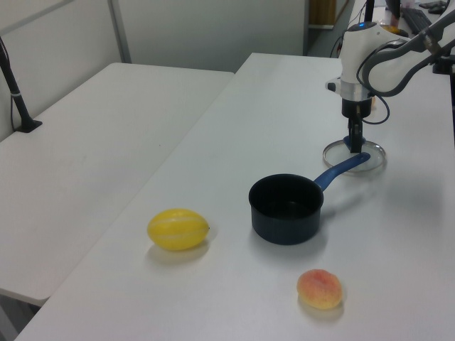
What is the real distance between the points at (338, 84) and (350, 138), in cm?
15.2
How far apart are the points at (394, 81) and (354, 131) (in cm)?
23.8
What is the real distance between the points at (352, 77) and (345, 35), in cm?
10.2
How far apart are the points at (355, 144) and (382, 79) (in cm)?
25.8
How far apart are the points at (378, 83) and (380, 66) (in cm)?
3.7
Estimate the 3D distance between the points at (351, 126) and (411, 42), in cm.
30.7
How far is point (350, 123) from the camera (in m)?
1.16
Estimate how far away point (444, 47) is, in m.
0.87
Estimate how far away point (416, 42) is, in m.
0.89
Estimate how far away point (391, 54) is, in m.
0.92
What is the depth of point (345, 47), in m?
1.04
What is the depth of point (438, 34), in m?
0.86
